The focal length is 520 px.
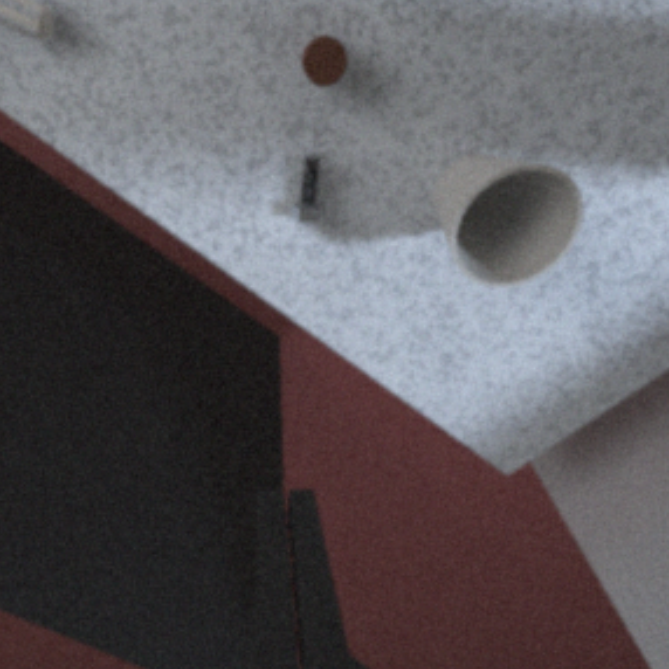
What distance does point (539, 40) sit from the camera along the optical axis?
363 millimetres

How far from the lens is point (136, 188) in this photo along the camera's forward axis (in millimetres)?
370

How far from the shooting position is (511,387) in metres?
0.49

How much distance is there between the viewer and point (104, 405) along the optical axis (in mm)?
701

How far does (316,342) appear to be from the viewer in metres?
1.35

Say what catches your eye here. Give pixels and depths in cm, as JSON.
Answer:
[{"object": "cylinder", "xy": [323, 61], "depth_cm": 32.5}, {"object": "bolt", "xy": [307, 192], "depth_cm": 37.4}, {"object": "cup", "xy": [506, 218], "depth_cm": 39.5}]

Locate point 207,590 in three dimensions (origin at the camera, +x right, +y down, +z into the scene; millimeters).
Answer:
(-161, 321, 607)

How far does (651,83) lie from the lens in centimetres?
38.4

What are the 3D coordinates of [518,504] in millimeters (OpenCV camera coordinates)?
(552, 541, 1721)

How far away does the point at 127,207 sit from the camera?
1.13 meters

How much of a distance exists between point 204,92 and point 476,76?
17.4 centimetres

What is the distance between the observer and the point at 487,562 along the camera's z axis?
1.86 m
